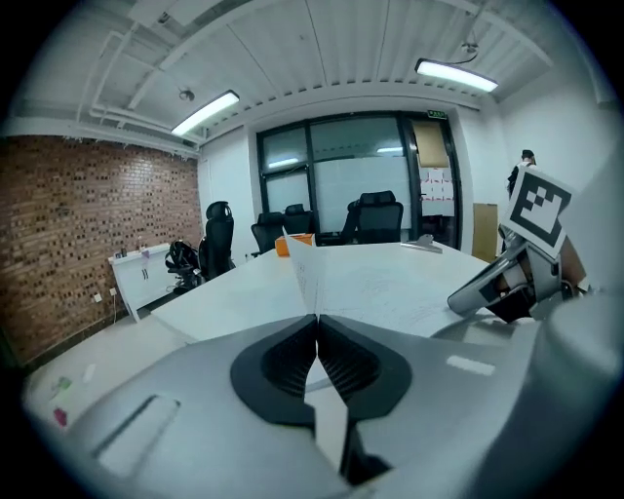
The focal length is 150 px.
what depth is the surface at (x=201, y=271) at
1.041 metres.
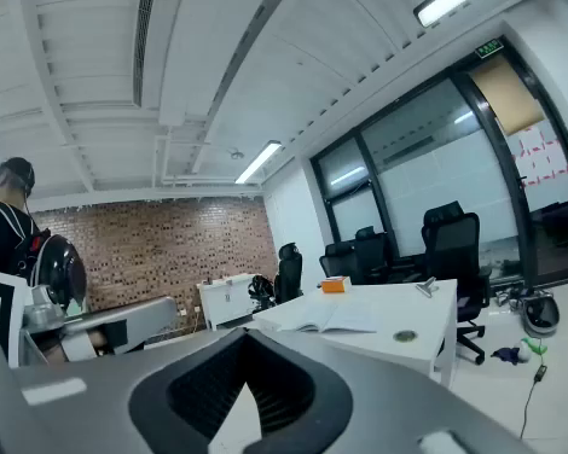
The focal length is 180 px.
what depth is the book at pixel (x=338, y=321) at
0.587 metres.
